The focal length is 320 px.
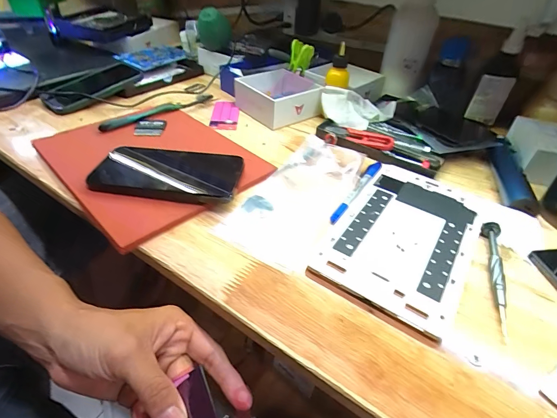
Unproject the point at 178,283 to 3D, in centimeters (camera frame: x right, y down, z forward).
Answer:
(-8.7, 6.4, 28.2)

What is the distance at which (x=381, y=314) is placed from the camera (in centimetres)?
25.8

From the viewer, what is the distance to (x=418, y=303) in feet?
0.87

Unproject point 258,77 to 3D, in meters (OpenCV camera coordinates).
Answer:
(-0.032, -0.207, 0.510)

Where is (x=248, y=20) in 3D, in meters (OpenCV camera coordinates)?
(-0.060, -0.375, 0.644)

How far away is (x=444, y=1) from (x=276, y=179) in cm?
33.7

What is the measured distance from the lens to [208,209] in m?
0.34

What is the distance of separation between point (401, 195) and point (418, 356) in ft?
0.60

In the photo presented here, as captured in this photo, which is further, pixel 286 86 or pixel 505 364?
pixel 286 86

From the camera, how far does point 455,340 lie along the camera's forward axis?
243 mm

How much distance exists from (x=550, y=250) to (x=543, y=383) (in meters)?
0.14

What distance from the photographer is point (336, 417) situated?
0.70 m

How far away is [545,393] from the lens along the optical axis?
21.7 centimetres

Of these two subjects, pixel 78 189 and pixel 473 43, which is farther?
pixel 473 43

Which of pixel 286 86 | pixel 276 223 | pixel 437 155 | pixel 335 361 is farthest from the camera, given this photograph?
pixel 286 86

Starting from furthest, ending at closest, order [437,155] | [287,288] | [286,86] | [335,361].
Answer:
[286,86], [437,155], [287,288], [335,361]

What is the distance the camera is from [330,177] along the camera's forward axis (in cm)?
39.1

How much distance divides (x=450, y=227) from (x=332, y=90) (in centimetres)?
26.7

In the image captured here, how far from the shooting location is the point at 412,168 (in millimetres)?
401

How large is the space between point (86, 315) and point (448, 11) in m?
0.60

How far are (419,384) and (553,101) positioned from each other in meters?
0.44

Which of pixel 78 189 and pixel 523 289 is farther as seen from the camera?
pixel 78 189

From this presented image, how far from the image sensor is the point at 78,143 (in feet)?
1.32
